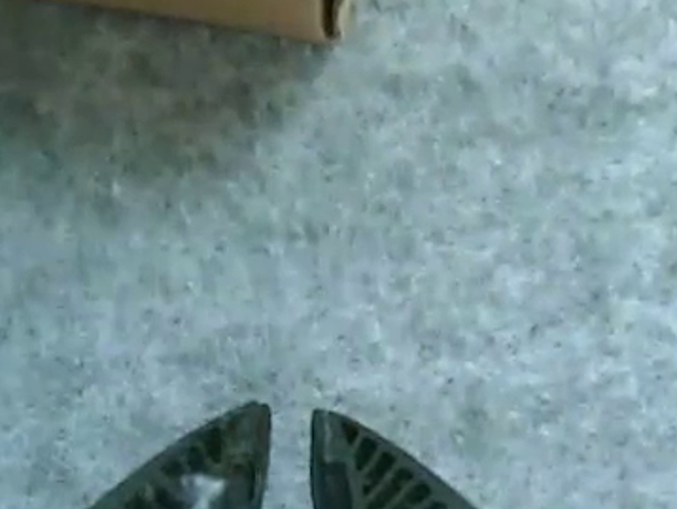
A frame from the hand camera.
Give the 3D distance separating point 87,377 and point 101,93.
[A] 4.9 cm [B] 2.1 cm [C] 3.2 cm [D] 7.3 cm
[A] 4.9 cm

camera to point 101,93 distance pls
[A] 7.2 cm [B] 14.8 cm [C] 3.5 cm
[B] 14.8 cm

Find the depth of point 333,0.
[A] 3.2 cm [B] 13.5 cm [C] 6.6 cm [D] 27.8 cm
[B] 13.5 cm

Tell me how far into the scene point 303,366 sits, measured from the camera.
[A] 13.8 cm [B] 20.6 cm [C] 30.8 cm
[A] 13.8 cm

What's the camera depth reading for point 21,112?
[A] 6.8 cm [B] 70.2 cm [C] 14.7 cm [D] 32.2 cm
[C] 14.7 cm

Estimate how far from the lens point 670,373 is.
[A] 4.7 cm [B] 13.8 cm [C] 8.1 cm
[B] 13.8 cm

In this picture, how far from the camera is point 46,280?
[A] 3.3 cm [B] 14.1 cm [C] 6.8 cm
[B] 14.1 cm

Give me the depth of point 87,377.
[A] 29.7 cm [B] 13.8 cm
[B] 13.8 cm

